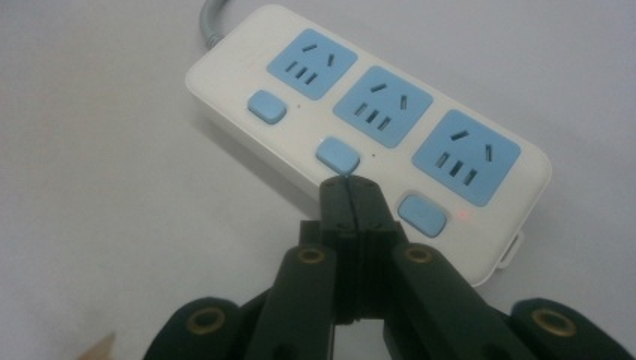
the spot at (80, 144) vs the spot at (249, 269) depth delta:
0.03 metres
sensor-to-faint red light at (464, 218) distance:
0.12 metres
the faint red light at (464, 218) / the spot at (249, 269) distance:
0.10 metres
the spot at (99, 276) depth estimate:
0.16 metres
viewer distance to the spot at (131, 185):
0.17 metres
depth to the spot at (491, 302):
0.14 metres
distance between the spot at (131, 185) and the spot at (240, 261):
0.08 metres
